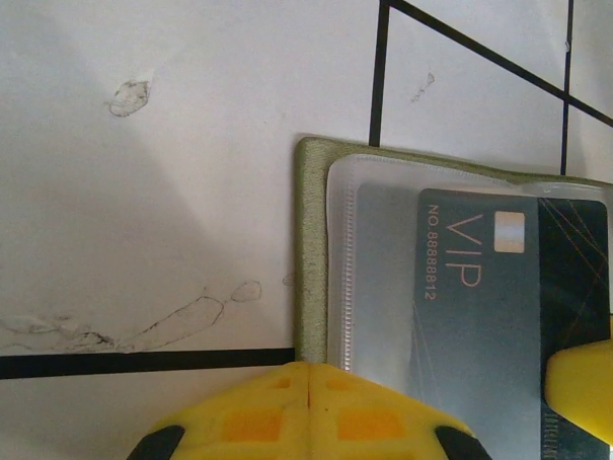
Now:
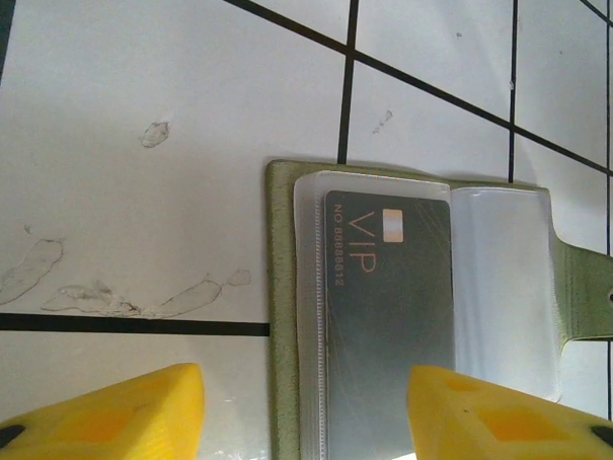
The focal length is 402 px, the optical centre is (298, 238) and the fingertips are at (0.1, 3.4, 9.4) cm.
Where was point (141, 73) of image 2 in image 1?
[106, 10]
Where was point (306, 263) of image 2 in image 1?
[337, 271]
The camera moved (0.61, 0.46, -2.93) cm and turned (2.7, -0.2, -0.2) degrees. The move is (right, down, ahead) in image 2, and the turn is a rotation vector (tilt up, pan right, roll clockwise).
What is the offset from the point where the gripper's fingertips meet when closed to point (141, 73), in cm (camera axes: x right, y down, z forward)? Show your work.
Same point in image 1: (106, 10)
Lens distortion: small
Without the rotation = (106, 10) rotated by (-2.7, 0.2, 0.2) degrees = (113, 34)
Shift in y = 34 − 73 = -39 px
Pixels from centre = 34 − 238 = -204 px
Depth = (focal length × move down − pixels from centre × move ahead) ÷ shift = (402 × 0.46 − (-204) × (-2.93)) ÷ (-39) = (184.92 − 597.72) ÷ (-39) = -412.8 ÷ (-39) = 10.6 cm
Right of the camera = (x − centre x) × depth ÷ focal length = (141 − 298) × 10.6 ÷ 402 = -4.1 cm
Down from the camera = (y − centre y) × depth ÷ focal length = (73 − 238) × 10.6 ÷ 402 = -4.4 cm
Offset = (right, down, depth) − fingertips = (-4.1, -4.4, 10.6) − (0.1, 3.4, 9.4) = (-4.2, -7.8, 1.2) cm
Between the fingers? no
